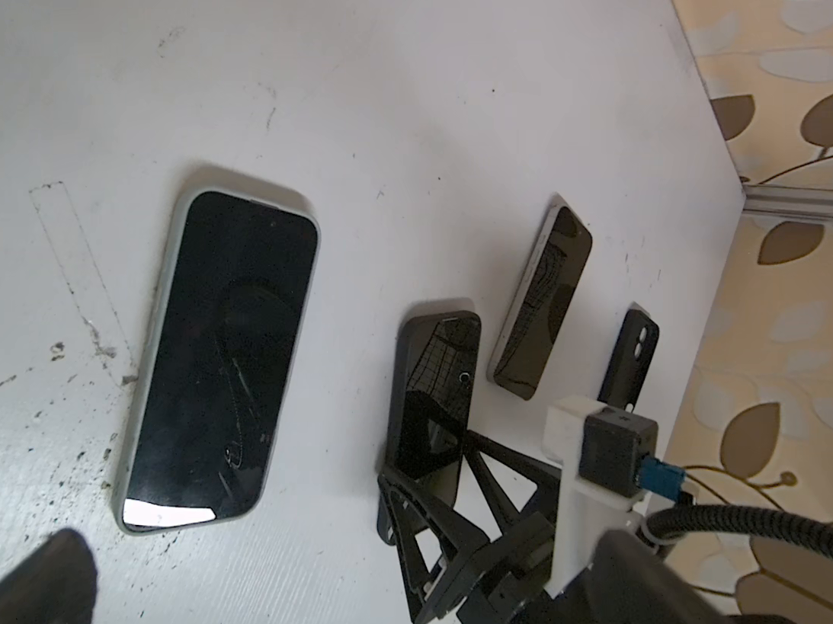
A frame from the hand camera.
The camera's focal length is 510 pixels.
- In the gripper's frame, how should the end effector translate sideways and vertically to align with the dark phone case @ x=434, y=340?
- 6.2 cm to the right; 10.1 cm down
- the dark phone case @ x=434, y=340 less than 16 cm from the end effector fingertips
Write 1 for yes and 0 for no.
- 0
